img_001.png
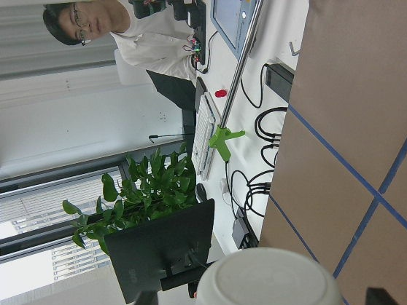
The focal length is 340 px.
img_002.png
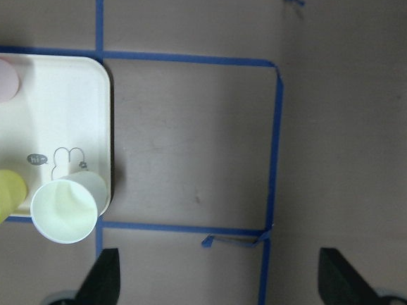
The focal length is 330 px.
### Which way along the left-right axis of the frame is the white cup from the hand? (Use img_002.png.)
left

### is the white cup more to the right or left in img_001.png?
right

